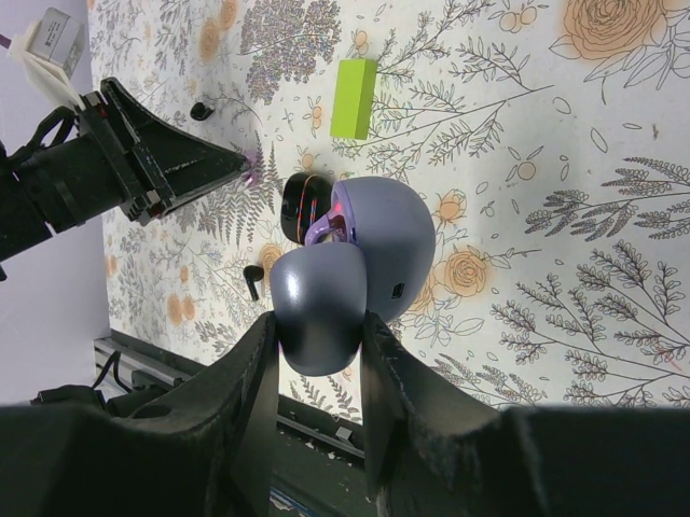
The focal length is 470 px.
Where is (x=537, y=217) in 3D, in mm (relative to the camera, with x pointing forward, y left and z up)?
(238, -96, 21)

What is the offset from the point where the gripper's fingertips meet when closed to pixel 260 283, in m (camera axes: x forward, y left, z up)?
(0.269, 0.068, -0.003)

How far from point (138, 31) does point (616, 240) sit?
1.952 feet

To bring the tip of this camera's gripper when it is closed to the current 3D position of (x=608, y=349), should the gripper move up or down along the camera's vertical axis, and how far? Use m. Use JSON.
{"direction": "down", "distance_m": 0.022}

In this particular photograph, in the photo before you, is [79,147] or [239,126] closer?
[79,147]

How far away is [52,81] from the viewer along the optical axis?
1.028ft

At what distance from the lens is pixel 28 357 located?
74.1 centimetres

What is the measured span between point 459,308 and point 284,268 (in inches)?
6.90

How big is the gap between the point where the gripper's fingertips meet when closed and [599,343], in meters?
0.15

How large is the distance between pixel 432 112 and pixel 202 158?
0.18 metres

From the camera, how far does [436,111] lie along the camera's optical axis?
0.28 meters

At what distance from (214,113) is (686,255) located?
1.314ft

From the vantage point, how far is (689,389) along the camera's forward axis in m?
0.20

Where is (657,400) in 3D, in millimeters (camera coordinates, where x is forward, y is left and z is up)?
(206, -135, -62)

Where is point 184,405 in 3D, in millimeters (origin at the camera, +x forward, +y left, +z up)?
(74, 26, -24)

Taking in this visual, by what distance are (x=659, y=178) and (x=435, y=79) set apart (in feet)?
0.43

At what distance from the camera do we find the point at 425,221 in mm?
134

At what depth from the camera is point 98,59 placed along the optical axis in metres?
0.69

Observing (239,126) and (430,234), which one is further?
(239,126)

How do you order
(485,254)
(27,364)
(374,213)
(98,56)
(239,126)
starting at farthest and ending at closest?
1. (27,364)
2. (98,56)
3. (239,126)
4. (485,254)
5. (374,213)

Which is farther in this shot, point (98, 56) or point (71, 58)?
point (98, 56)

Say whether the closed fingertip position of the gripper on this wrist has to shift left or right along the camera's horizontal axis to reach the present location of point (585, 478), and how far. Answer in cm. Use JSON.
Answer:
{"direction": "right", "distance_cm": 2.4}

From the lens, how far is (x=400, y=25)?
289 mm

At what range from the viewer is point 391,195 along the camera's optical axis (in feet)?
0.43

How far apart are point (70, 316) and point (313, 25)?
691 mm

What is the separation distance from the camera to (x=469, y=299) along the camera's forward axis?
0.27 m

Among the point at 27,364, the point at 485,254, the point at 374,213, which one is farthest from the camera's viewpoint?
the point at 27,364
